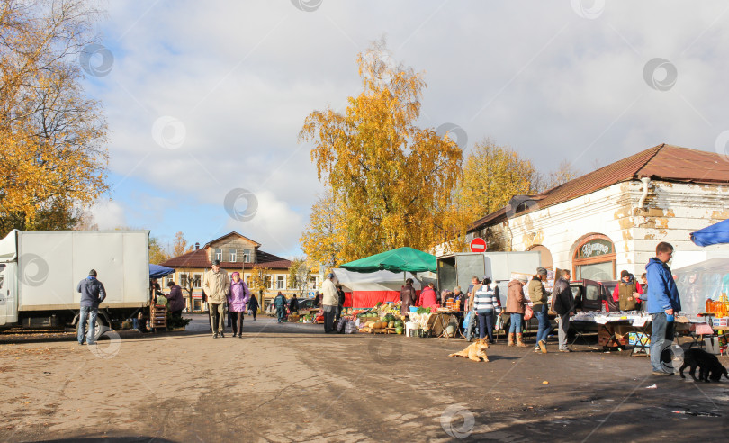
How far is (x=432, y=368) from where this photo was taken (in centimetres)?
968

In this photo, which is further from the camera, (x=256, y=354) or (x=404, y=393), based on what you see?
(x=256, y=354)

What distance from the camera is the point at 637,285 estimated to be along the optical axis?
15.7m

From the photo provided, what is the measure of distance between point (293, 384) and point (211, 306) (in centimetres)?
840

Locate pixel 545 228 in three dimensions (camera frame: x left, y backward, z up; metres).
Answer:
(-7.11, -22.52, -0.26)

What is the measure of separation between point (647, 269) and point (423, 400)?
4.32 meters

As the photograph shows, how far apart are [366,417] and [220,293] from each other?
32.7 ft

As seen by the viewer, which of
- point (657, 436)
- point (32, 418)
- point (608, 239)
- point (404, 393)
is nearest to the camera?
point (657, 436)

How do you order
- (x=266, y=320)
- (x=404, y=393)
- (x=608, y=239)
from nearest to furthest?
(x=404, y=393)
(x=608, y=239)
(x=266, y=320)

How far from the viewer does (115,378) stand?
340 inches

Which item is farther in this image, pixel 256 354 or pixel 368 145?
pixel 368 145

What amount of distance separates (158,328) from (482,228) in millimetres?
16003

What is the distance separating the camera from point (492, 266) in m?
19.9

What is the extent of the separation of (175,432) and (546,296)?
9.89 metres

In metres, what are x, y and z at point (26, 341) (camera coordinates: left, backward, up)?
(9.98, -16.95, -3.55)

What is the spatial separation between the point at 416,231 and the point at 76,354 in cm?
1678

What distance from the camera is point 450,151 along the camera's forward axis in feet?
89.4

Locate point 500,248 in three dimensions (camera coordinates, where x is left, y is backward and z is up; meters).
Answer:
(-6.24, -26.27, -1.26)

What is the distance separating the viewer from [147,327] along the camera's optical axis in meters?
19.8

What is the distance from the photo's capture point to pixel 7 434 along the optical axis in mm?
5348

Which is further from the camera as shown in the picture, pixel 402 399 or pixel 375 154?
pixel 375 154

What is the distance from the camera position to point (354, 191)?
26.8m

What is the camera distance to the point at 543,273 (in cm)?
1333
